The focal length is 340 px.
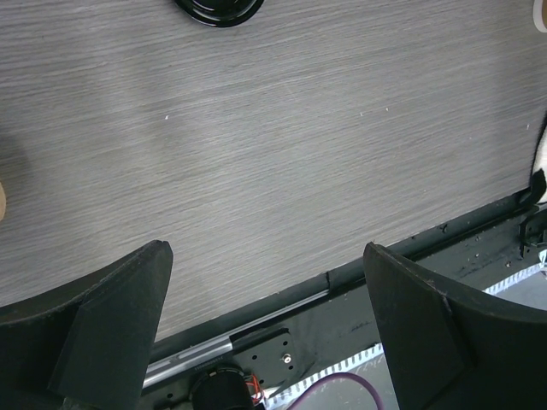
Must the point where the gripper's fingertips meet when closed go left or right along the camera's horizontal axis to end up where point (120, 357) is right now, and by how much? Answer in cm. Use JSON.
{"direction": "left", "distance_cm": 4.2}

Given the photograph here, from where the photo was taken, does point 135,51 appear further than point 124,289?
Yes

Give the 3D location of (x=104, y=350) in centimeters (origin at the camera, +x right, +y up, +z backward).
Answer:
(-4.6, -3.9, -8.9)

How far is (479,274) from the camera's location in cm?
52.1

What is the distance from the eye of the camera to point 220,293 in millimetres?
364

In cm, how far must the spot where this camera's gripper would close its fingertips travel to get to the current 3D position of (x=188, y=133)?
19.3

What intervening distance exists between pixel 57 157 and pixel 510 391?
315 millimetres

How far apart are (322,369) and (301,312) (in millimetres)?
101

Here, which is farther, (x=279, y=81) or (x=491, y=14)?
(x=491, y=14)

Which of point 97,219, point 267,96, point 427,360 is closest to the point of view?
point 427,360

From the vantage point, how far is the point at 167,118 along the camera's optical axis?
0.296 m

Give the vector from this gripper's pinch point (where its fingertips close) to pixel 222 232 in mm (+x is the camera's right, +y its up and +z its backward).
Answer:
(-50, -8, -196)

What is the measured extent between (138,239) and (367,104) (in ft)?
0.906

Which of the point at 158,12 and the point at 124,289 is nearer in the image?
the point at 124,289

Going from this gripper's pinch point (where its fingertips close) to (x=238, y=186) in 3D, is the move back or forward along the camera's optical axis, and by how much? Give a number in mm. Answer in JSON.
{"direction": "forward", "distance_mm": 189}

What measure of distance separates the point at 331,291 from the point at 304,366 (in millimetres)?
105

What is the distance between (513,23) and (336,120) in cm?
27.0

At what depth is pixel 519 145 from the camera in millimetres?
477

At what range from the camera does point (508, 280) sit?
0.555 metres

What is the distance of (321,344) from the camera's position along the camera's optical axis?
0.436 m

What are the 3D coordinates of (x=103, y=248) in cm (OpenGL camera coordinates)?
(-15.7, -3.9, -30.6)

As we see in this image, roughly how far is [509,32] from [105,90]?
0.468 m

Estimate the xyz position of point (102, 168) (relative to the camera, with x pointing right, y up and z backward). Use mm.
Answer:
(-148, 33, -287)

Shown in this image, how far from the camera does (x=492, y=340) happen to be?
0.063 meters

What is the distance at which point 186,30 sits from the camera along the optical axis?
28.1 cm

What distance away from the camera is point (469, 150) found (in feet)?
1.452

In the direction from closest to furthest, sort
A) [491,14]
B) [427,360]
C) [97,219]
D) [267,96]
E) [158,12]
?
1. [427,360]
2. [158,12]
3. [97,219]
4. [267,96]
5. [491,14]
